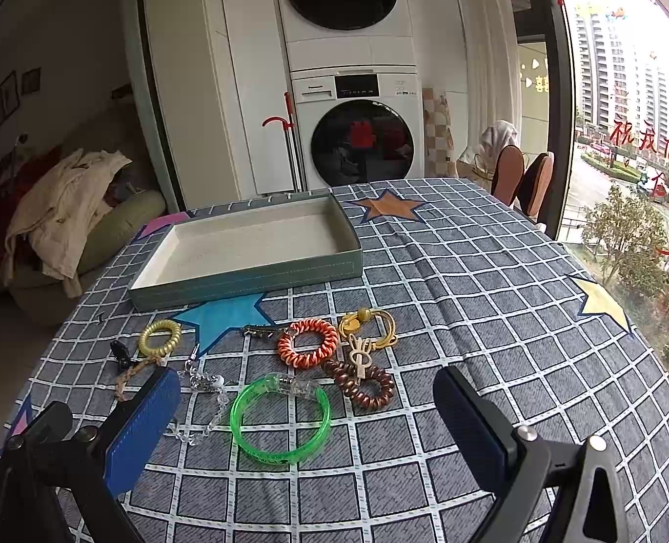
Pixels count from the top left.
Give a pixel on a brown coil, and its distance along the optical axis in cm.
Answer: (362, 385), 22.7 centimetres
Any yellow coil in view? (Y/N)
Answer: Y
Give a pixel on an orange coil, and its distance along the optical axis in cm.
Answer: (309, 342), 27.2 centimetres
